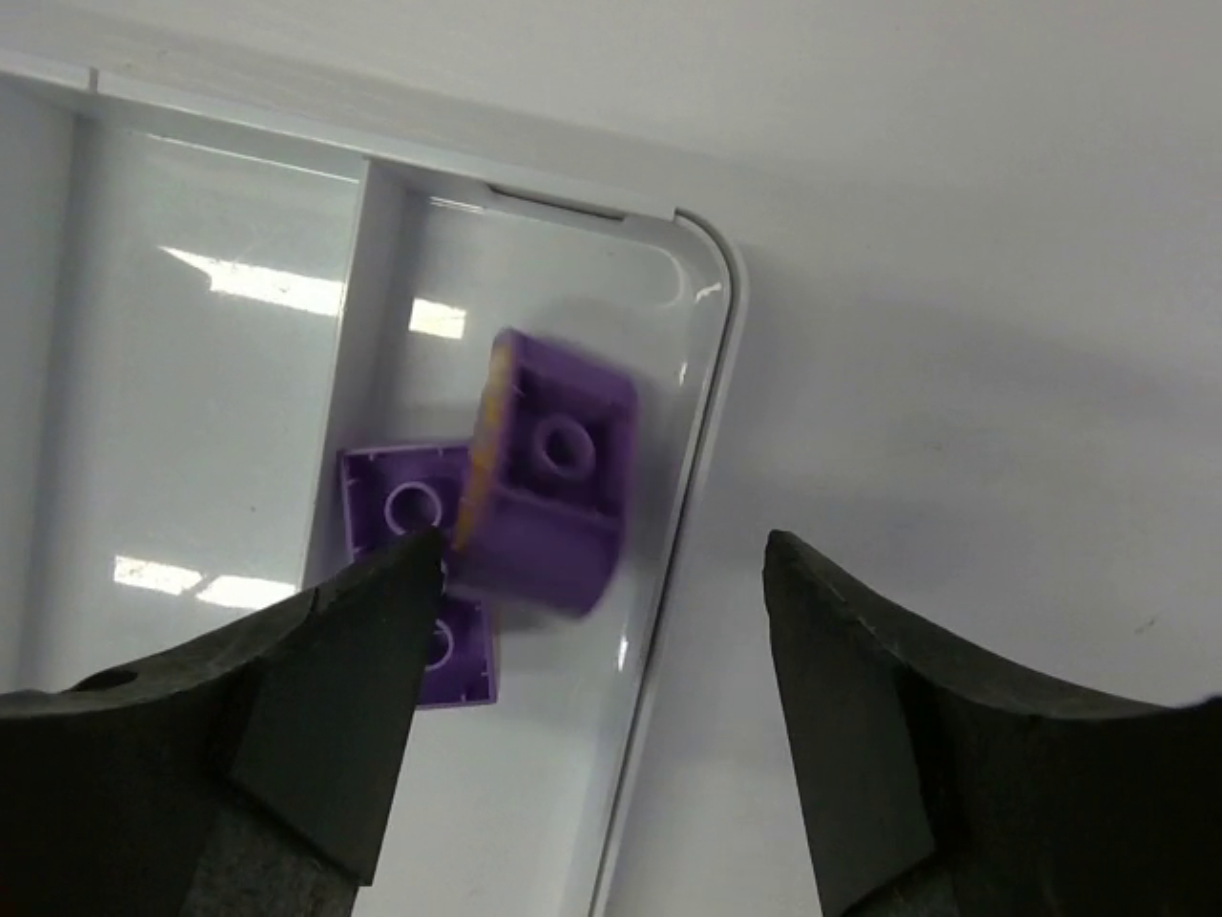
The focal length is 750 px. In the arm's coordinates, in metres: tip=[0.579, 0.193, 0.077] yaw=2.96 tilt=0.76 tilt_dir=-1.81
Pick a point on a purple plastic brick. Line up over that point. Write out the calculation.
Purple plastic brick: pixel (541, 526)
Spot straight below the gripper: (598, 525)
Offset right in the picture ≈ -0.013 m
Offset up in the picture ≈ 0.001 m
Picture right, in the arm's axes = (cos(yaw), sin(yaw)) = (cos(2.96), sin(2.96)) = (-0.984, 0.181)
Picture up, in the arm's axes = (-sin(yaw), cos(yaw)) = (-0.181, -0.984)
Move = offset right * picture right + offset up * picture up = -0.013 * (-0.984, 0.181) + 0.001 * (-0.181, -0.984) = (0.013, -0.003) m
New position = tip + move = (0.579, 0.193) + (0.013, -0.003) = (0.592, 0.190) m
Distance to move = sqrt(0.013^2 + (-0.003)^2) = 0.013 m
Lined up before the move (within 0.02 m)? 0.013 < 0.02, so yes
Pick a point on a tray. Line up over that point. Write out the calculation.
Tray: pixel (249, 300)
Spot straight below the gripper: (598, 525)
Offset right in the picture ≈ -0.088 m
Offset up in the picture ≈ 0.052 m
Picture right, in the arm's axes = (cos(yaw), sin(yaw)) = (cos(2.96), sin(2.96)) = (-0.984, 0.181)
Picture up, in the arm's axes = (-sin(yaw), cos(yaw)) = (-0.181, -0.984)
Move = offset right * picture right + offset up * picture up = -0.088 * (-0.984, 0.181) + 0.052 * (-0.181, -0.984) = (0.077, -0.067) m
New position = tip + move = (0.579, 0.193) + (0.077, -0.067) = (0.656, 0.126) m
Distance to move = sqrt(0.077^2 + (-0.067)^2) = 0.102 m
Lined up before the move (within 0.02 m)? 0.102 >= 0.02, so no
